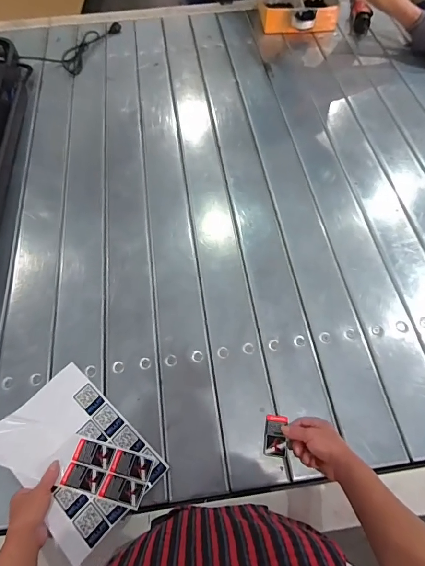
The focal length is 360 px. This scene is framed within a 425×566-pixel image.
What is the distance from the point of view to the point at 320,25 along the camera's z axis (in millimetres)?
1232

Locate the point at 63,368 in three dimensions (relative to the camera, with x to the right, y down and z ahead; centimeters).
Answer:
(-27.9, 16.1, 67.1)

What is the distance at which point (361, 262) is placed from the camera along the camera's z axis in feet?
2.532

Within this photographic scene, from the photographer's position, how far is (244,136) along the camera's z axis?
100.7 centimetres

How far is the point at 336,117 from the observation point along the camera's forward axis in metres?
1.040

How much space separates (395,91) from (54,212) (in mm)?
1073

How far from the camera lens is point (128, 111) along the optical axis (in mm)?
1078

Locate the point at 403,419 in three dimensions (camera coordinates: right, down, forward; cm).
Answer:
(33.2, 23.8, 62.3)

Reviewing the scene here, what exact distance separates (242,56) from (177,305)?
3.124 feet

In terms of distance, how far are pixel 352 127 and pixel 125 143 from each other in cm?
64.6

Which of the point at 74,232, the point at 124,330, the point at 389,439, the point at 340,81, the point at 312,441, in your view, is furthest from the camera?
the point at 340,81

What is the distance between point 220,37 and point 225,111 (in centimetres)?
43.0

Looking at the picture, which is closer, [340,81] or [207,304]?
[207,304]

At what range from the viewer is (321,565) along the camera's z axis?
25.8 cm

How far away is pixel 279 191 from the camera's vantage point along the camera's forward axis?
35.00 inches

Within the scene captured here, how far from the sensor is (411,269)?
77.4 cm

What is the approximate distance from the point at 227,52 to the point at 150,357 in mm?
1088

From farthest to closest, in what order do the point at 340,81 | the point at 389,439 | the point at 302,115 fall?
1. the point at 340,81
2. the point at 302,115
3. the point at 389,439

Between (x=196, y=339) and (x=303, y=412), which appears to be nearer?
(x=303, y=412)

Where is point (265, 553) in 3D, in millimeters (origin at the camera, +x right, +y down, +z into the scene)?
(40, 207, 274)

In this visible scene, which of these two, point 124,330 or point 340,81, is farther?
point 340,81

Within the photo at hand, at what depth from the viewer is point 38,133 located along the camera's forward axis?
102.1 cm

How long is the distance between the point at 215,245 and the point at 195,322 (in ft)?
0.626
